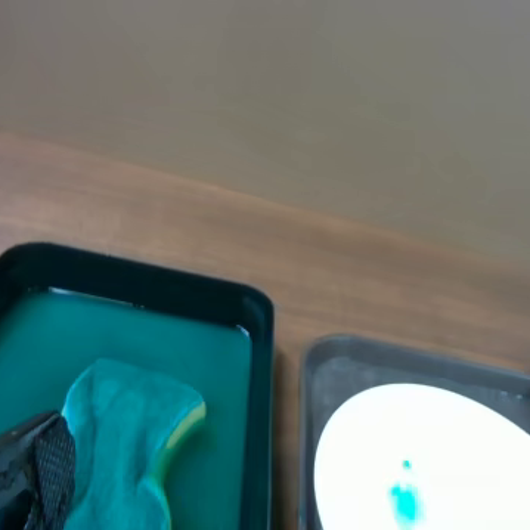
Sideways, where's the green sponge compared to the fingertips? 93 millimetres left
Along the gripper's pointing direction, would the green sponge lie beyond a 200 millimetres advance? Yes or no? no
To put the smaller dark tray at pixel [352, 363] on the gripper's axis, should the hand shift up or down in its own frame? down
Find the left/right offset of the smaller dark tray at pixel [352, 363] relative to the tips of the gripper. 31 millimetres right
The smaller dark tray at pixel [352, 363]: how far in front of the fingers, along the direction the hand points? 240 millimetres
